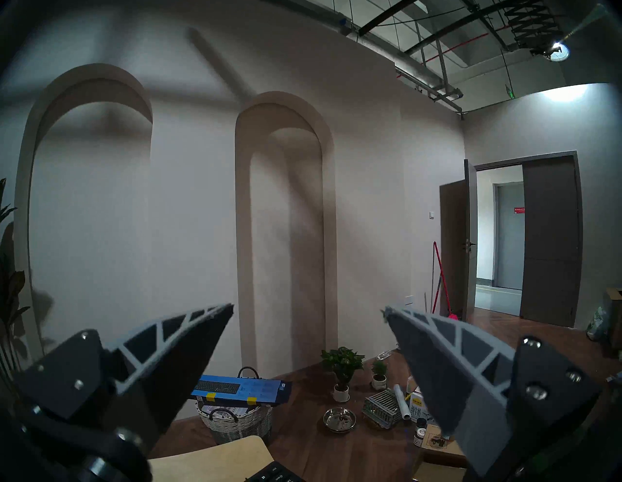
The point at (x=177, y=306) is at a depth of 132cm.
Looking through the camera, the point at (x=216, y=55) is about 138cm away.
The z-distance from the camera to the point at (x=98, y=288) is 124cm.
